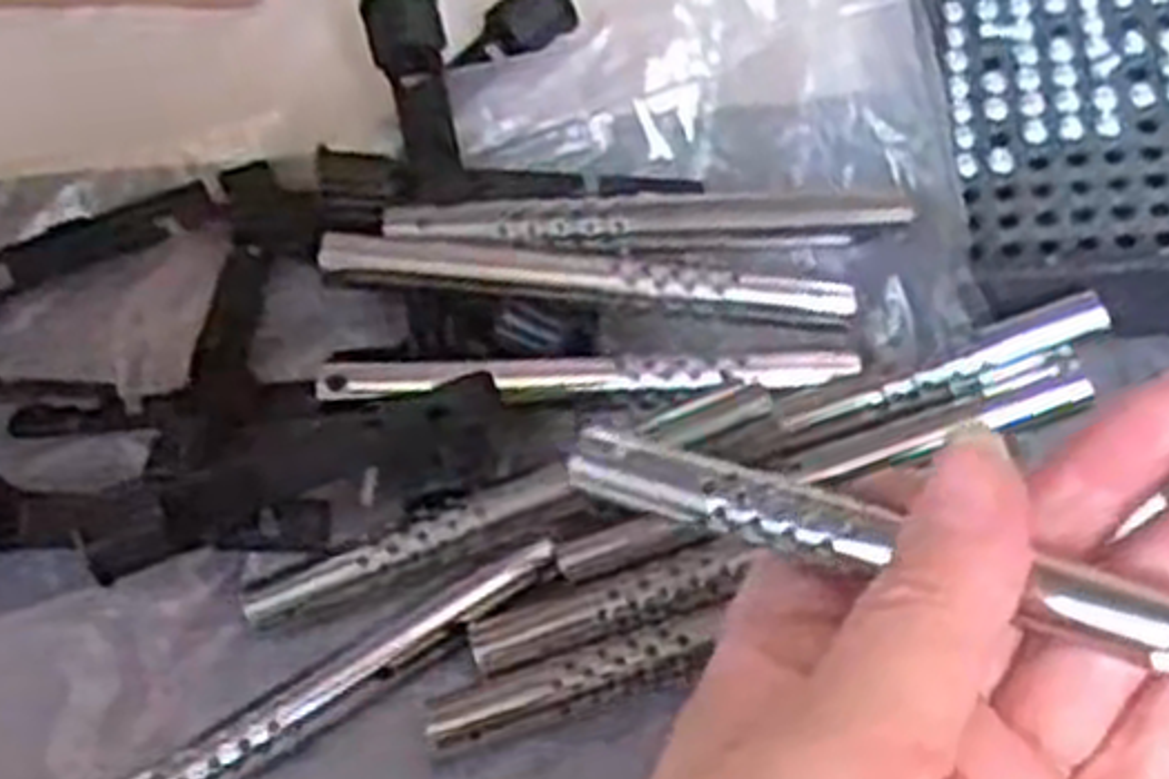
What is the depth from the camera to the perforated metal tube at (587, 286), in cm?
34.6
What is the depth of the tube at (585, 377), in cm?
33.7
